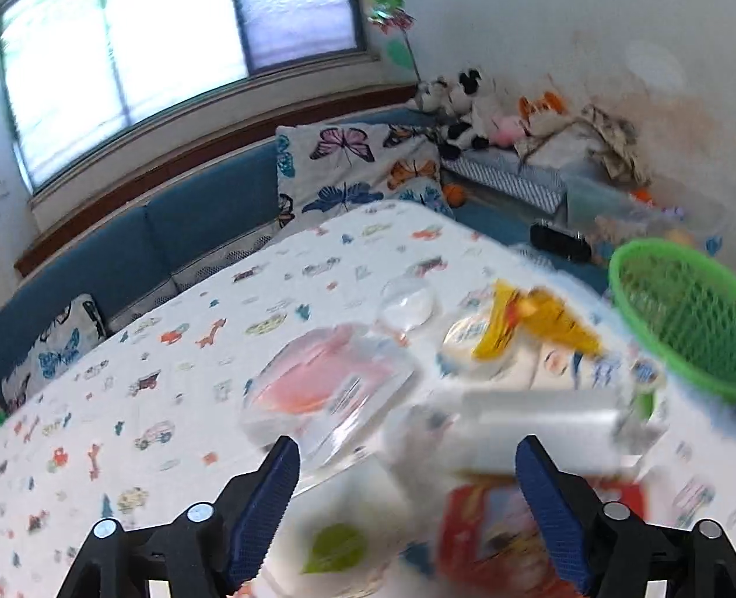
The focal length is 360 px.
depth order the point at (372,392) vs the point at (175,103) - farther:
The point at (175,103).
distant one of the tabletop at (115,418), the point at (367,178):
The point at (367,178).
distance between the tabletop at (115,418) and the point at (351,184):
0.984 m.
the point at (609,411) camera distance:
0.189 m.
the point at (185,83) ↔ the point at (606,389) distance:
2.079 m.
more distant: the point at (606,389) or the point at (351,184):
The point at (351,184).
